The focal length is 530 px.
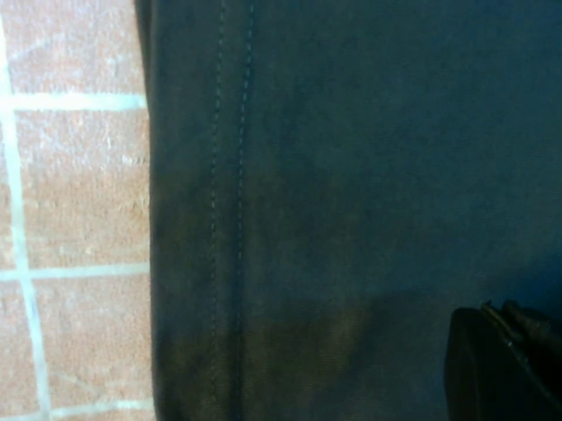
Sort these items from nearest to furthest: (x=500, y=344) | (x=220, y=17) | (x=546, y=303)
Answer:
(x=500, y=344) → (x=220, y=17) → (x=546, y=303)

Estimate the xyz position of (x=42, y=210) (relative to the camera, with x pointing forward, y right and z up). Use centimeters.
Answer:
(12.5, -5.6, 0.0)

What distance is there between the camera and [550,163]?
13.4 cm

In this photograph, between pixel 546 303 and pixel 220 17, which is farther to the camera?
pixel 546 303

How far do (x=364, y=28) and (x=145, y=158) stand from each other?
0.060 meters

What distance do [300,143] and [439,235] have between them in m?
0.043

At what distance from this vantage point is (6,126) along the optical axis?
12.0 cm

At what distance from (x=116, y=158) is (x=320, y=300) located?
62 mm

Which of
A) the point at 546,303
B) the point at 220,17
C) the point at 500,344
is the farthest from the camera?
the point at 546,303

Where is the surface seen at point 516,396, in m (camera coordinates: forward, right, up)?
(0.084, 0.038, -0.030)

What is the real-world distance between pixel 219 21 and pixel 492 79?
6.7 cm

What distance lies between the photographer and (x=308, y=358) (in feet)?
0.462

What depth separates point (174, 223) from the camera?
12.8 cm

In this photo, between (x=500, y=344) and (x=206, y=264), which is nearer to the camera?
(x=500, y=344)

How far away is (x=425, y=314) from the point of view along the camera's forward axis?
140mm

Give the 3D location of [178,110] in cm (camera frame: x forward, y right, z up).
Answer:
(12.3, -2.4, 2.3)

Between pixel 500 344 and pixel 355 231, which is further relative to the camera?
pixel 355 231

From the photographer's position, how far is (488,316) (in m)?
0.109

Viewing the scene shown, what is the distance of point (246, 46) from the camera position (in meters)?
0.121

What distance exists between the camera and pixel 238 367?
5.49 inches

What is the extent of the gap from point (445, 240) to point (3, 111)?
10.9 centimetres

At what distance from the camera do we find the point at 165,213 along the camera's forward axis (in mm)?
128
